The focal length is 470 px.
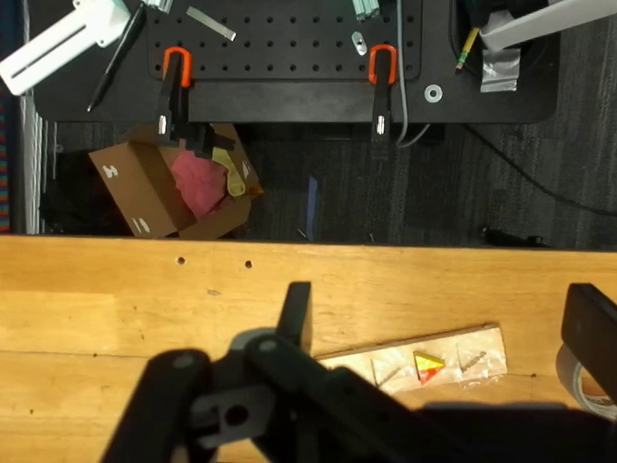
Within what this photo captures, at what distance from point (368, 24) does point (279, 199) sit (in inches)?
39.05

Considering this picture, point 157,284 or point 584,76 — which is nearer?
point 157,284

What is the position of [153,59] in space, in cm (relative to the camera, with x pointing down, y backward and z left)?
(-19.4, -55.2, 17.4)

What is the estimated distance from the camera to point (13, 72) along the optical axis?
0.581 metres

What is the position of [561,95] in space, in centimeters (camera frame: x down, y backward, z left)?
(-39.4, -130.9, -73.2)

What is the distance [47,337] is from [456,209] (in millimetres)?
1121

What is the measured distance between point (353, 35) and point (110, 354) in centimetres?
46.5

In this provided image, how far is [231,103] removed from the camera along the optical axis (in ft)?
1.791

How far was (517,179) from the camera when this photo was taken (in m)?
1.357

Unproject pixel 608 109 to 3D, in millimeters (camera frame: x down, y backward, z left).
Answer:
(-353, -1294, -865)

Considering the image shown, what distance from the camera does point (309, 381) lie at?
95mm

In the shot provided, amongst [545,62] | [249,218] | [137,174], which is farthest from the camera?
[249,218]

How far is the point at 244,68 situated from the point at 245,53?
0.016 m

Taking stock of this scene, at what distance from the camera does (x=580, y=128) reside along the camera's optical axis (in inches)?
51.64

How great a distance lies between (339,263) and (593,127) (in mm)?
1157

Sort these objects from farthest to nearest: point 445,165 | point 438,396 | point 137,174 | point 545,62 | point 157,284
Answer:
point 445,165
point 137,174
point 157,284
point 438,396
point 545,62

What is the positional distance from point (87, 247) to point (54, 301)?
8.0 cm

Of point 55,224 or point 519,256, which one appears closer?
point 519,256

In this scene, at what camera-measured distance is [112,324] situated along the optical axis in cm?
58.4

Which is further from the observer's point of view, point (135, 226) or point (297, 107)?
point (135, 226)

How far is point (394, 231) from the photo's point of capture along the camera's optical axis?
143.6 cm

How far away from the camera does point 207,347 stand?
0.570 m

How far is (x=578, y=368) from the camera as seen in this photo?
46.4 cm
